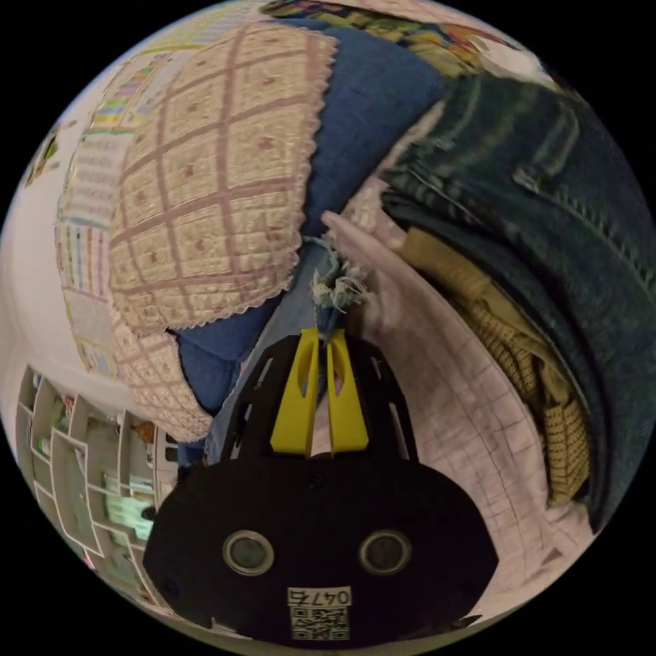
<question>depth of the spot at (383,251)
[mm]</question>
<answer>The spot at (383,251) sits about 154 mm away.</answer>
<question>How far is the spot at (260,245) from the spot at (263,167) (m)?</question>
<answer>About 0.135 m.</answer>
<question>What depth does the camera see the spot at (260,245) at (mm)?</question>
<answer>307 mm from the camera.</answer>
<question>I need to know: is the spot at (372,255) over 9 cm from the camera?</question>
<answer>yes</answer>
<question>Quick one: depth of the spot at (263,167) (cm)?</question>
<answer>Roughly 22.5 cm from the viewpoint.</answer>
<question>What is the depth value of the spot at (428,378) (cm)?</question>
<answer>About 15.1 cm.</answer>
